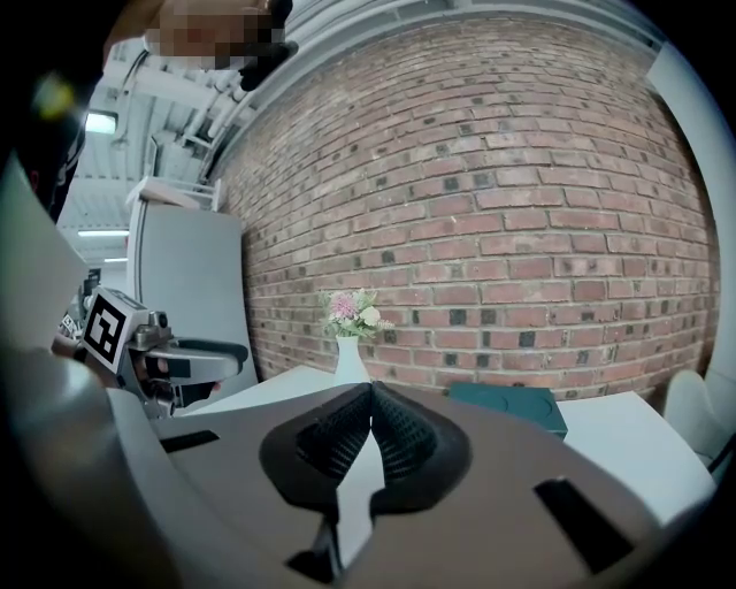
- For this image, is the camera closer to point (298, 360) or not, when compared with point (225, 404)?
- No
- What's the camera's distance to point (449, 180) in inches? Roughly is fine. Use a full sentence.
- By my estimate, point (449, 180) is 16 inches from the camera.
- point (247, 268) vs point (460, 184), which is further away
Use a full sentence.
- Comparing point (247, 268) with point (460, 184), the object at greater depth is point (247, 268).
